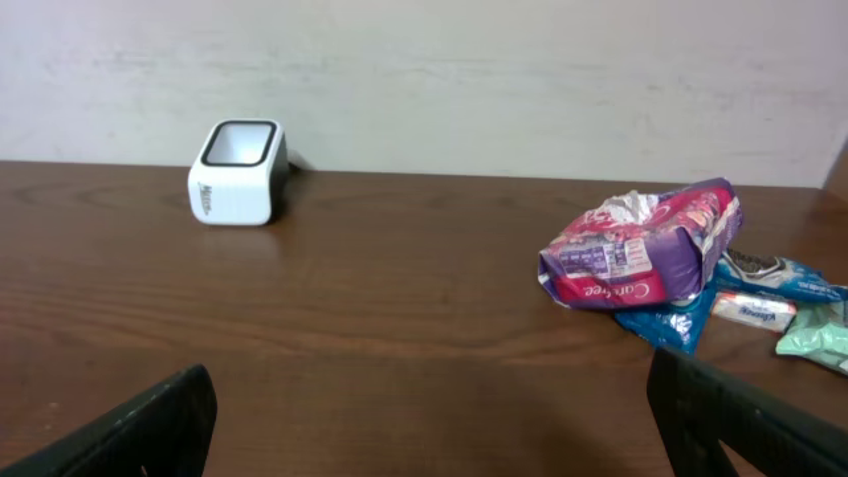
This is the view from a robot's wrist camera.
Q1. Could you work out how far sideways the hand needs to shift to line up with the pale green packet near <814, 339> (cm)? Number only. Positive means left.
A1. -28.8

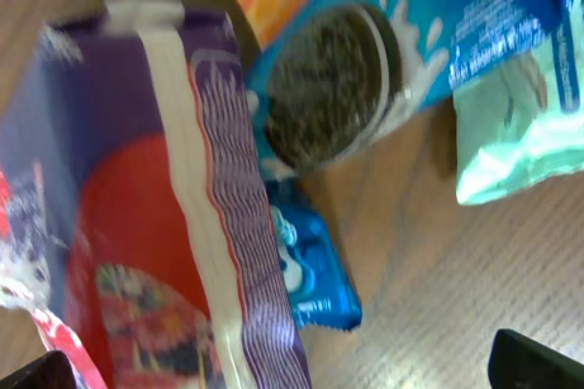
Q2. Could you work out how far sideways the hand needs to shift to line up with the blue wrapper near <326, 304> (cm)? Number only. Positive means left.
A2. -2.3

